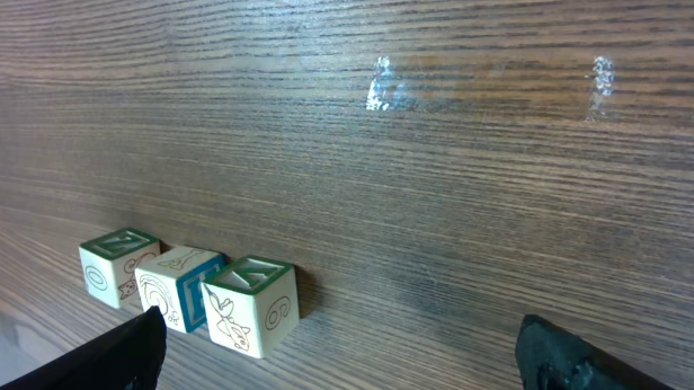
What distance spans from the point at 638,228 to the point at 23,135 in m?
0.346

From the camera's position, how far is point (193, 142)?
17.5 centimetres

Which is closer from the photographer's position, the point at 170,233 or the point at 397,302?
the point at 397,302

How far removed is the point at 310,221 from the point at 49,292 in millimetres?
287

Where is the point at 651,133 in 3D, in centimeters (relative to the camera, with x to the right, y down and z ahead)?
(8.1, -1.6, 9.7)

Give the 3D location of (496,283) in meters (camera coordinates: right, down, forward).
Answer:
(0.052, 0.031, 0.127)

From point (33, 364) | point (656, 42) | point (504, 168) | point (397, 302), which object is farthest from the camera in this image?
point (33, 364)

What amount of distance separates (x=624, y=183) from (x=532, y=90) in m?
0.036

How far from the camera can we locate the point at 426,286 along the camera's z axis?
139mm

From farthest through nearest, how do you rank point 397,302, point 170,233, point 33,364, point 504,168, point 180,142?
point 33,364 > point 170,233 > point 180,142 > point 397,302 > point 504,168

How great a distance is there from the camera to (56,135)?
9.05 inches

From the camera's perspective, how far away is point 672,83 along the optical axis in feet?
0.305

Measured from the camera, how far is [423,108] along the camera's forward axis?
0.402 feet

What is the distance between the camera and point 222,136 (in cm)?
16.6

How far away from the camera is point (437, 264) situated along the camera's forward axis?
0.135m

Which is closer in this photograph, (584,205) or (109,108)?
(584,205)

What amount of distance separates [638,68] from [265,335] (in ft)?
0.497

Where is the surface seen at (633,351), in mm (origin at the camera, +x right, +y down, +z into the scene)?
(89, 48, 113)

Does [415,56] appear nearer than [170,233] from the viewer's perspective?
Yes

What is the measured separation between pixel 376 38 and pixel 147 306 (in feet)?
0.534

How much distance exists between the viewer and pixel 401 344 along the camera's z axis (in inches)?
5.97

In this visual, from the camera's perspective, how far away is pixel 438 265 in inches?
5.30

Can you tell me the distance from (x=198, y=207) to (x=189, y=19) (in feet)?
0.289
